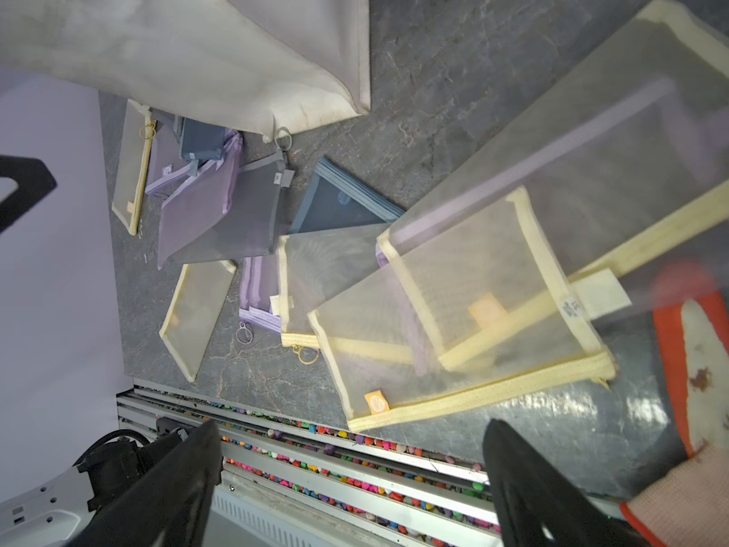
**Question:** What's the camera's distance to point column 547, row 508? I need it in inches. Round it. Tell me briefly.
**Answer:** 3 inches, roughly.

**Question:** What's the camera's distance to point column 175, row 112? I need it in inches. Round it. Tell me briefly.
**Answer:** 11 inches, roughly.

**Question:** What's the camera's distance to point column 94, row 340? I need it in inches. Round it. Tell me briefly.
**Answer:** 25 inches, roughly.

